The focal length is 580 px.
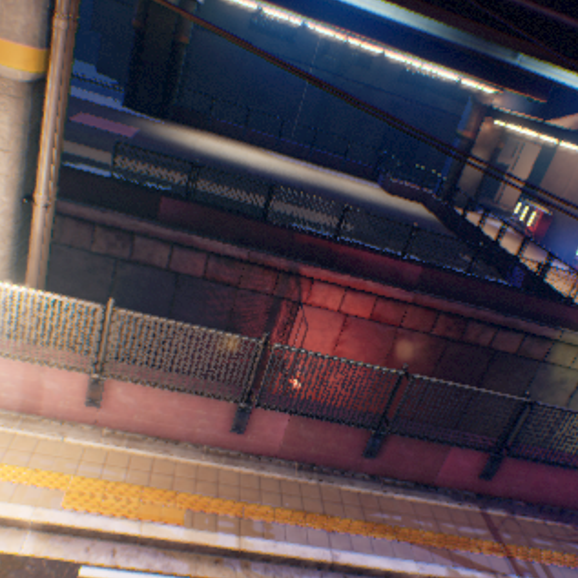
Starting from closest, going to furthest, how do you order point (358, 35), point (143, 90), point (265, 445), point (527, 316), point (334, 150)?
point (265, 445) → point (527, 316) → point (358, 35) → point (143, 90) → point (334, 150)

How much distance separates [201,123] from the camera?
3936cm

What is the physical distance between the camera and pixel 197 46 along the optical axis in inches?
1872

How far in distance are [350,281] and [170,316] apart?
6317 millimetres

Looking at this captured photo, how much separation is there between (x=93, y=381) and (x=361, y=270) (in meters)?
12.8

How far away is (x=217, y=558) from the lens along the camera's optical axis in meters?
7.77

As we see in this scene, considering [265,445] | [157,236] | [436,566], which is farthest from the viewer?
[157,236]

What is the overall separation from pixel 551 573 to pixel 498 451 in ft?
6.97

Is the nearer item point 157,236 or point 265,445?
point 265,445

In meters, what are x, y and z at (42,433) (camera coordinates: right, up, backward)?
(-3.76, -2.25, -8.88)

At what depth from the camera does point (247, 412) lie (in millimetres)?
9371

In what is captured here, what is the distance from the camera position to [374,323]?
68.7 ft

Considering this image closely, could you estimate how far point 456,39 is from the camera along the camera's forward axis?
59.5ft

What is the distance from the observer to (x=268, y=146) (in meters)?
40.2

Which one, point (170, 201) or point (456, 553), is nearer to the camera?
point (456, 553)

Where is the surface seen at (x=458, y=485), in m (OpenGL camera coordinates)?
(3.17, -3.70, -10.46)

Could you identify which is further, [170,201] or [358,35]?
[358,35]

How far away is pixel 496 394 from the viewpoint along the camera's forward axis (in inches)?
373

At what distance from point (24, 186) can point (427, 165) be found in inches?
1845

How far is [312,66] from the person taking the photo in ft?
160

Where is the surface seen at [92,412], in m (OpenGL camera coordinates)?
(-3.12, -2.01, -9.23)

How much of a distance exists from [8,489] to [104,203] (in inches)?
490

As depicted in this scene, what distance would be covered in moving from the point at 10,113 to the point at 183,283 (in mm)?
11064
